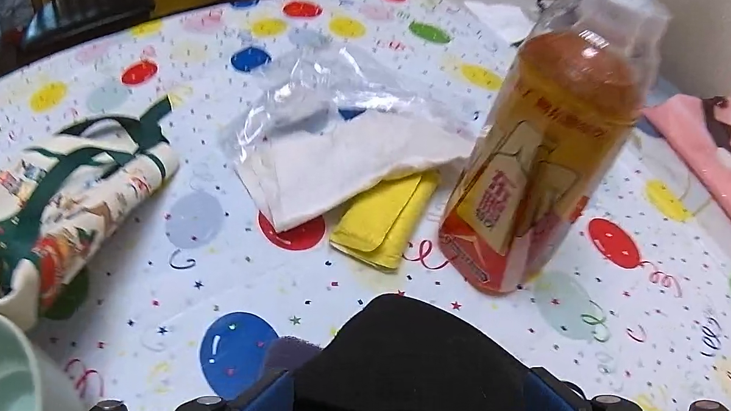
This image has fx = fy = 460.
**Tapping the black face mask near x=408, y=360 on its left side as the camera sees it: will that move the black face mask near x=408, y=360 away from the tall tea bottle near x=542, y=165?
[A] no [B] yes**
[A]

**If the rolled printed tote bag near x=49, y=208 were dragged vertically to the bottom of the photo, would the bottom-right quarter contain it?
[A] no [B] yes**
[A]

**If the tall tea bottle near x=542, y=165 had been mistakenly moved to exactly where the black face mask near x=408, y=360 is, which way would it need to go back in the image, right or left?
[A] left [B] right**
[B]

